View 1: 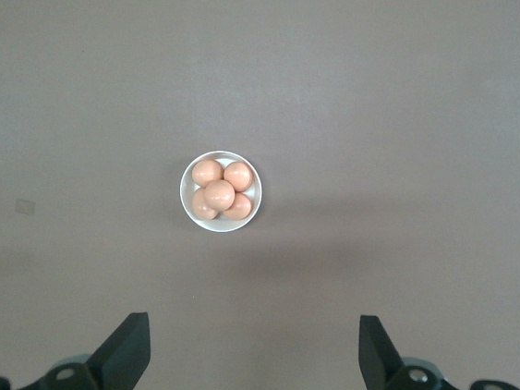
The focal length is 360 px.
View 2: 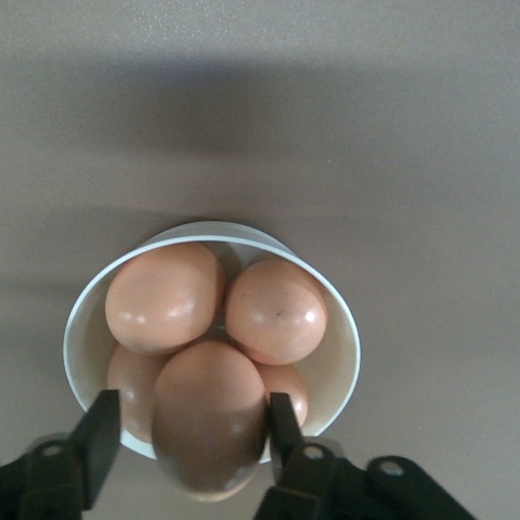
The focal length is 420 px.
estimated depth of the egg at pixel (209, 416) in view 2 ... 5.3 inches
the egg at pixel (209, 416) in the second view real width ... 1.5 inches
